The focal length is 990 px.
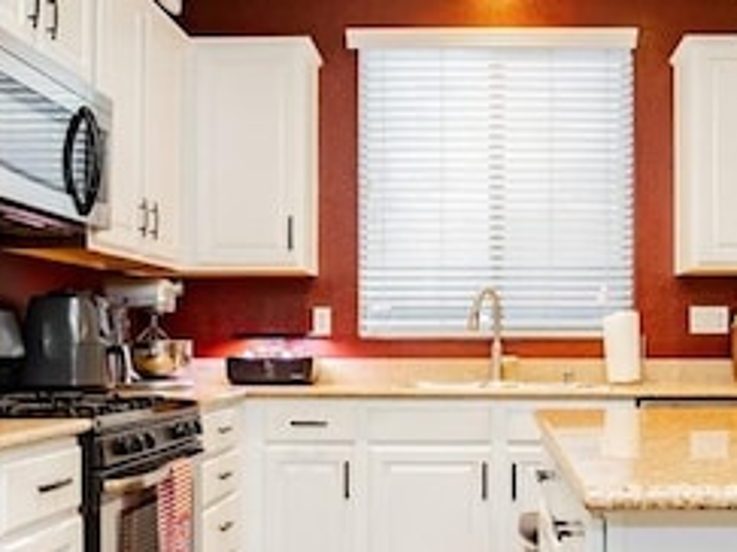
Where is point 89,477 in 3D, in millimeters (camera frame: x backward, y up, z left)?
(-2341, -471, 637)

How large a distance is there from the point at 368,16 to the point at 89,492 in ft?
8.80

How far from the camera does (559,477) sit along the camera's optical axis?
6.31 feet

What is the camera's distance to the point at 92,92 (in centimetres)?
292

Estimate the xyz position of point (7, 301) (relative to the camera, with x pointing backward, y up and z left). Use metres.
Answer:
(-3.19, -0.09, 1.10)

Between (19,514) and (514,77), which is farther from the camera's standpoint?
(514,77)

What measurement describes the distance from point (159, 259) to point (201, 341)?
0.69m

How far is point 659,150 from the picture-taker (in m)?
4.22

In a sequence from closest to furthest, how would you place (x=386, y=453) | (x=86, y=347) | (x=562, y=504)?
(x=562, y=504), (x=86, y=347), (x=386, y=453)

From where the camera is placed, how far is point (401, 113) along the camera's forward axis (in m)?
4.34

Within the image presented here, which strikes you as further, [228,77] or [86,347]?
[228,77]

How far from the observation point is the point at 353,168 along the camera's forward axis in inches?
171

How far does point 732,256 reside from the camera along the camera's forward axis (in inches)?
154

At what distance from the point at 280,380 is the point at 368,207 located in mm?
891

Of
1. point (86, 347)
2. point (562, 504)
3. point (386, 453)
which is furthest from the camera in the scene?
point (386, 453)

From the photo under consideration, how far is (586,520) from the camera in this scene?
56.9 inches

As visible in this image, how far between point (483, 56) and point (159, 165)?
1.49 metres

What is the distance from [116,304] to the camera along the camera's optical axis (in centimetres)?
397

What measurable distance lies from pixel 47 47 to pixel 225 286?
169 cm

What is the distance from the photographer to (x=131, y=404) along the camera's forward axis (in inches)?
107

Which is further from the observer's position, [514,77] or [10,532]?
[514,77]

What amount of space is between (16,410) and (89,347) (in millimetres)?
646

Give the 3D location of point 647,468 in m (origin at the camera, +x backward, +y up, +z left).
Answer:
(-1.43, -0.29, -0.42)
